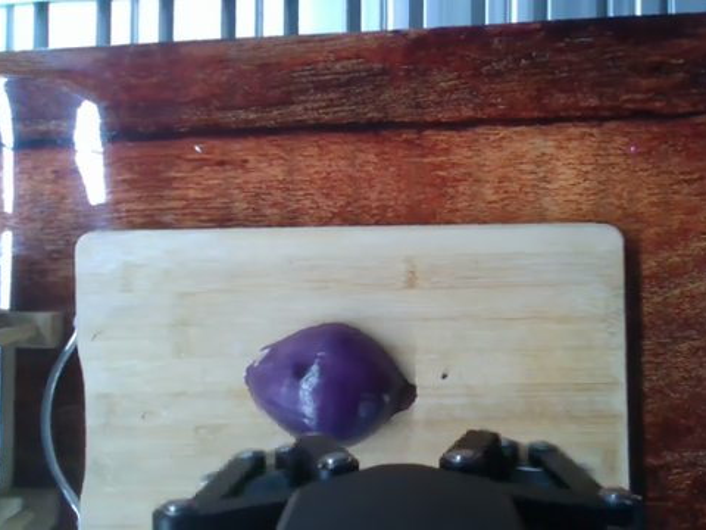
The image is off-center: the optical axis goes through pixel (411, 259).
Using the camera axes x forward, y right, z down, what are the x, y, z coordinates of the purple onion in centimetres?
[37.5, -4.8, 7.0]
